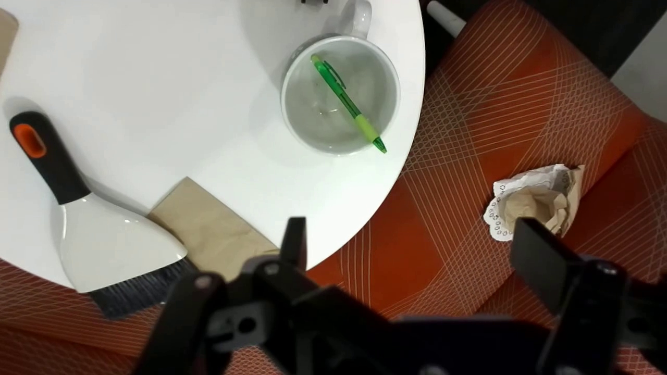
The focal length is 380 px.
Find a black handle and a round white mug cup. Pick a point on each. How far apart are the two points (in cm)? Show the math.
Black handle: at (31, 126), depth ~ 41.0 cm
Round white mug cup: at (316, 115), depth ~ 46.0 cm
Gap in the image plane ~ 30.3 cm
Depth gap = 46.0 - 41.0 = 5.0 cm
Distance = sqrt(gap in the image plane**2 + depth gap**2) = sqrt(30.3**2 + 5.0**2) = 30.7 cm
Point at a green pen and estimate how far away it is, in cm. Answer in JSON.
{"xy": [325, 69], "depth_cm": 41.4}
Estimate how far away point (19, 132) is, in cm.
40.7
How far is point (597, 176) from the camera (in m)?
1.016
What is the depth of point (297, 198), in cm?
52.6
